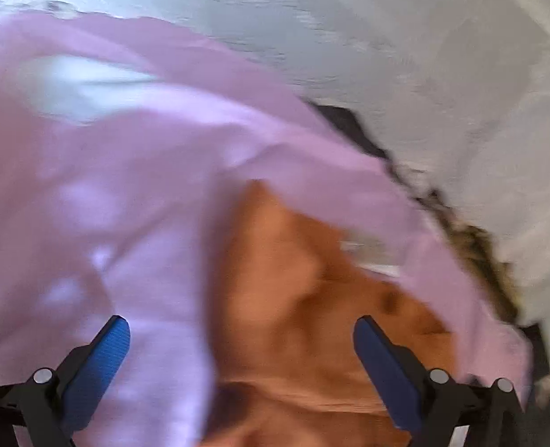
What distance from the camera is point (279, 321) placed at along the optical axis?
0.155 meters

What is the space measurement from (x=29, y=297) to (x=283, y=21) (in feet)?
1.846

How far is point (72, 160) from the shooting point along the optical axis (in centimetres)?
14.0

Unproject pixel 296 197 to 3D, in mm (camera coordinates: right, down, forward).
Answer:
(22, -26, 277)

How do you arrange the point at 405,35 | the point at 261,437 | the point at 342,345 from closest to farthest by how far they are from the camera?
the point at 261,437 → the point at 342,345 → the point at 405,35

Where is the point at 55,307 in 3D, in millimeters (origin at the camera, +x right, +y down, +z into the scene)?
(-97, 36, 88)

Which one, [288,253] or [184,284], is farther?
[288,253]

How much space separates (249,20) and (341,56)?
19.1cm

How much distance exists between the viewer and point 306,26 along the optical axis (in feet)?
1.405

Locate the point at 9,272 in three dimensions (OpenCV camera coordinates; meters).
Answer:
(-0.123, 0.020, 0.081)

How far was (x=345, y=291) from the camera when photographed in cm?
22.0

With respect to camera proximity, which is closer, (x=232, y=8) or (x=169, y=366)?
(x=169, y=366)

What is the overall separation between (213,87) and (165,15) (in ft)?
1.065

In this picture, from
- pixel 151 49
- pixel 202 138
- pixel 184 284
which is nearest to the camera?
pixel 184 284

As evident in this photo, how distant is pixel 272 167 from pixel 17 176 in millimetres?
227

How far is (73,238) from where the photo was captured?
114 millimetres

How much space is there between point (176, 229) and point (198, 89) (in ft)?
0.539

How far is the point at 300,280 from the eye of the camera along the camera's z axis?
7.61 inches

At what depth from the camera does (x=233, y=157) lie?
0.788 feet

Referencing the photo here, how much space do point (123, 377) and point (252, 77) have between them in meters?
0.411

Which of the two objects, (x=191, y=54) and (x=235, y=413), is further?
(x=191, y=54)

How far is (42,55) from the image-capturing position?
0.570 feet

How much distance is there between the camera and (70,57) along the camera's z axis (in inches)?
6.84
